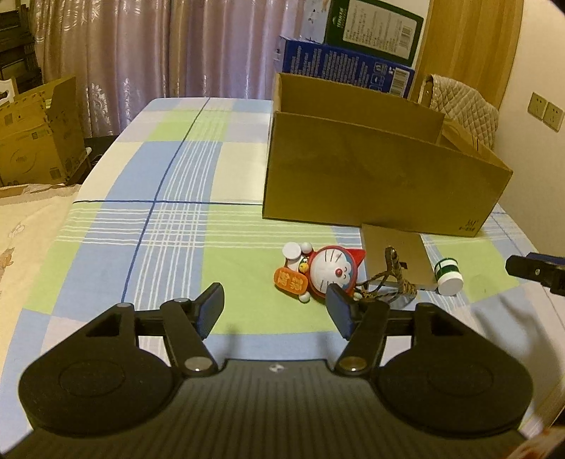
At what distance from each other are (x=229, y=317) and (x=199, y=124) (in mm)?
419

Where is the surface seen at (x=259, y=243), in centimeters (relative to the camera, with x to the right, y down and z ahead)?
(-1.8, 2.0, 28.1)

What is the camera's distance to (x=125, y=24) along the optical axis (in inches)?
37.18

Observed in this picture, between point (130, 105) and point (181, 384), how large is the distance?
5.510ft

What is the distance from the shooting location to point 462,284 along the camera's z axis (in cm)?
23.4

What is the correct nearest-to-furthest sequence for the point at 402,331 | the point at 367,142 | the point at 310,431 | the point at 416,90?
1. the point at 310,431
2. the point at 402,331
3. the point at 367,142
4. the point at 416,90

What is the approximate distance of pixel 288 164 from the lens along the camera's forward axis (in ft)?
0.853

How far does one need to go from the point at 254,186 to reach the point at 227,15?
1.278m

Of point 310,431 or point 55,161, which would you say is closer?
point 310,431

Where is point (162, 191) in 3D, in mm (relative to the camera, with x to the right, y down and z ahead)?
(-151, -44, 326)

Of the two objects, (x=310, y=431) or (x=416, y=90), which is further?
(x=416, y=90)

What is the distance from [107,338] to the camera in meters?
0.062

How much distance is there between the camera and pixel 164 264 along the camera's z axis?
241 millimetres

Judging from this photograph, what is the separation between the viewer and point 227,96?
137.8 cm

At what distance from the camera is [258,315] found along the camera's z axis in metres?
0.216

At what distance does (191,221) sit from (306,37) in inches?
21.68

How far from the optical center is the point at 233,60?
4.057 ft
